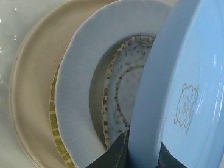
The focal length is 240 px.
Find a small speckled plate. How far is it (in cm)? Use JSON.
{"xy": [126, 83], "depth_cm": 22.1}
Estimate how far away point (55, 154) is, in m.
0.219
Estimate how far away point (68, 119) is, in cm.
17.5
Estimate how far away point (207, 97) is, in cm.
23.9
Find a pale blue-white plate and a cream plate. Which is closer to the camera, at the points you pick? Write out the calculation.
Pale blue-white plate: at (77, 94), depth ≈ 17.9 cm
Cream plate: at (28, 94), depth ≈ 20.8 cm
Comparison: 17.9 < 20.8
Closer to the camera: pale blue-white plate
